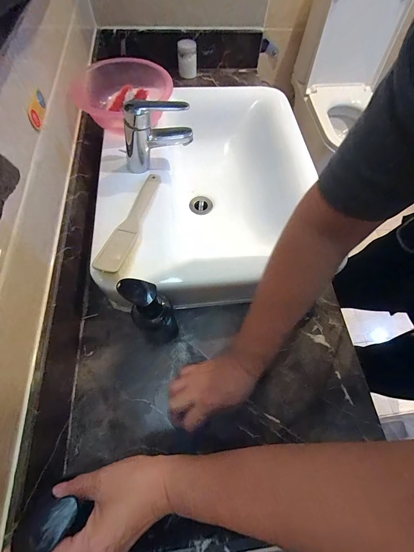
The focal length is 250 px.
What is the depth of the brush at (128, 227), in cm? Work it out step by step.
Edge pixels: (160, 177), (98, 271)
Actual size across the view ≈ 18.6 cm
Size in the image = √((160 - 98)² + (271 - 177)²) = 113 px
Depth = focal length × actual size / size in the image = 250 × 18.6 / 113 = 41.2 cm
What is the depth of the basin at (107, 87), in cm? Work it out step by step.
Edge pixels: (93, 120), (162, 67)
Actual size across the view ≈ 18.6 cm
Size in the image = √((162 - 93)² + (120 - 67)²) = 87 px
Depth = focal length × actual size / size in the image = 250 × 18.6 / 87 = 53.4 cm
